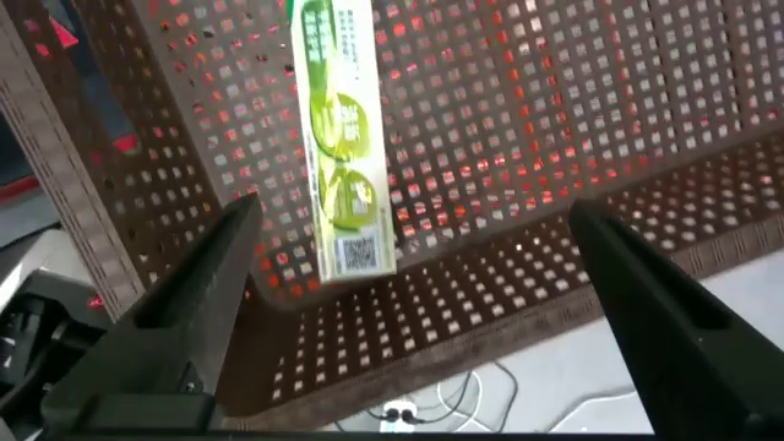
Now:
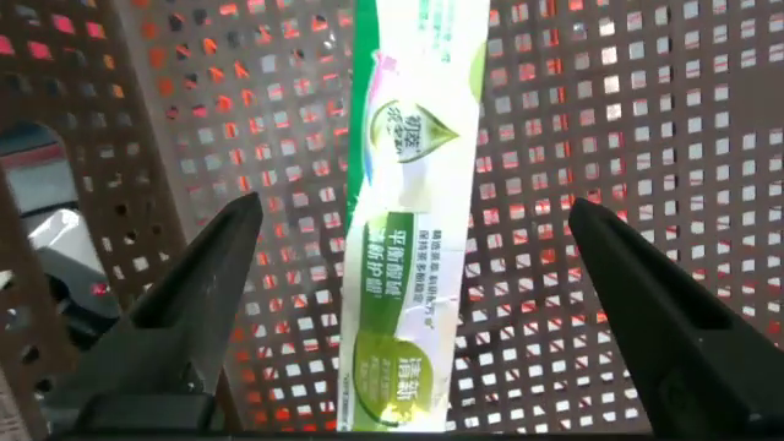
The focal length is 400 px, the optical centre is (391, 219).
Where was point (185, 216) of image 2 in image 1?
[177, 95]
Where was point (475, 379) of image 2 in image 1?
[429, 201]
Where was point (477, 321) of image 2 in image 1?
[420, 151]
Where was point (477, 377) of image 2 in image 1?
[429, 200]
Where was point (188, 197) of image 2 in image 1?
[177, 80]
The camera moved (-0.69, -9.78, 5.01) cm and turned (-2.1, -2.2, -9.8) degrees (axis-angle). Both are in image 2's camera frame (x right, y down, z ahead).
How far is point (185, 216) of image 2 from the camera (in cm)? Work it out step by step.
Match in image 1: (177, 95)
Lens distortion: small
Corrected for the turn = (177, 95) rotated by (2.1, 2.2, 9.8) degrees = (219, 48)
Shift in y = 48 − 216 = -168 px
Pixels from centre = 48 − 219 = -171 px
Depth = (focal length × move down − pixels from centre × move ahead) ÷ shift = (400 × (-9.78) − (-171) × 5.01) ÷ (-168) = (-3912 − (-856.71)) ÷ (-168) = -3055.29 ÷ (-168) = 18.2 cm
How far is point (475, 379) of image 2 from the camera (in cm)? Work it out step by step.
Match in image 1: (429, 201)
Lens distortion: small
Corrected for the turn = (429, 201) rotated by (2.1, 2.2, 9.8) degrees = (448, 194)
Shift in y = 194 − 379 = -185 px
Pixels from centre = 194 − 219 = -25 px
Depth = (focal length × move down − pixels from centre × move ahead) ÷ shift = (400 × (-9.78) − (-25) × 5.01) ÷ (-185) = (-3912 − (-125.25)) ÷ (-185) = -3786.75 ÷ (-185) = 20.5 cm
